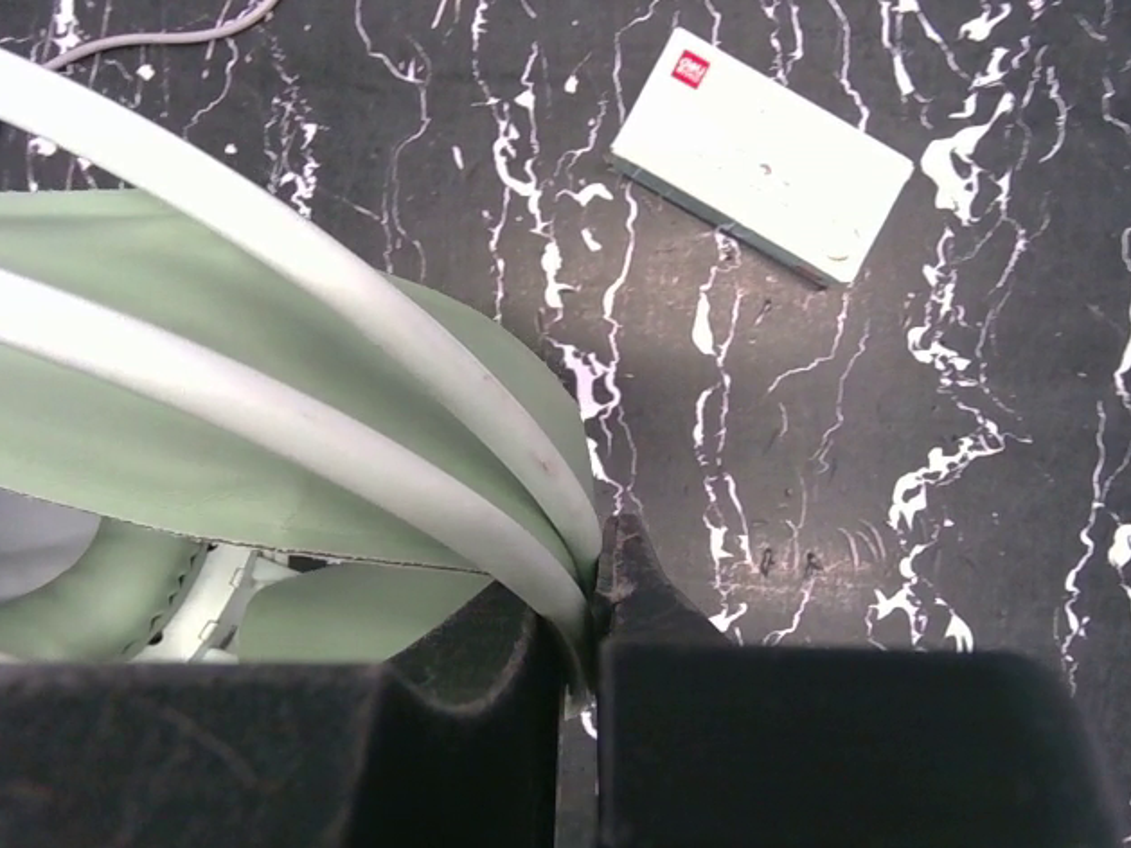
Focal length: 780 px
Q: Could you tell me the width of the small white box (millimetres)?
A: 58
Q: How long is the small white box (millimetres)?
A: 111
Q: How far from the camera would you say the small white box is (millimetres)?
A: 315
